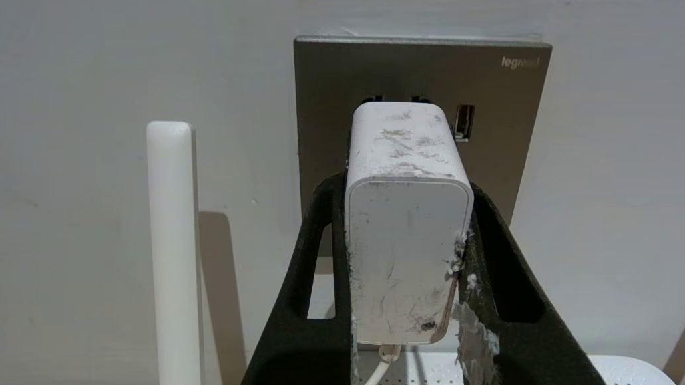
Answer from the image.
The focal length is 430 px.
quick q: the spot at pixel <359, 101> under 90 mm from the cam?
nope
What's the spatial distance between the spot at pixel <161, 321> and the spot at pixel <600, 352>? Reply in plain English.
Close to 213 mm.
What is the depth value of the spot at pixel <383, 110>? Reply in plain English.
The camera is 125 mm from the spot at pixel <383, 110>.
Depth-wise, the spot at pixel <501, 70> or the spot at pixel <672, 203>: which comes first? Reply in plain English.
The spot at pixel <501, 70> is the nearer one.
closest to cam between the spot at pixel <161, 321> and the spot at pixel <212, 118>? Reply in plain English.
The spot at pixel <161, 321> is closer to the camera.
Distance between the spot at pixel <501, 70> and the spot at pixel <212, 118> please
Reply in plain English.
About 102 mm, straight-line.
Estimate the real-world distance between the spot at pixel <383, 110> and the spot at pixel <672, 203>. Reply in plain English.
About 140 mm apart.
